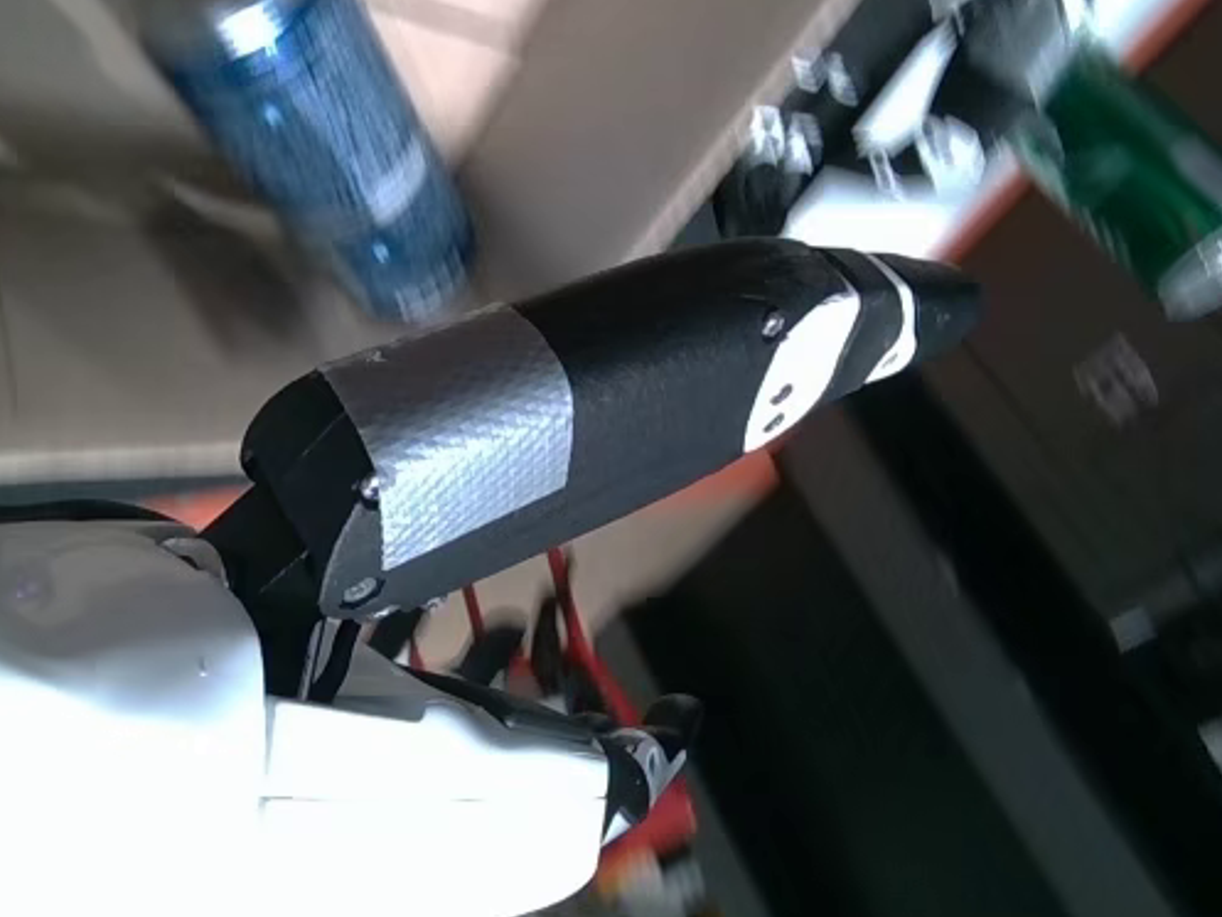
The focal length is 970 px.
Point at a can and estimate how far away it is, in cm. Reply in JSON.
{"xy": [256, 30], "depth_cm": 21.3}
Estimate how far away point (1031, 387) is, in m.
2.078
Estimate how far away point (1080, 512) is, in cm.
202.1
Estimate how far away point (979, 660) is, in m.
2.227
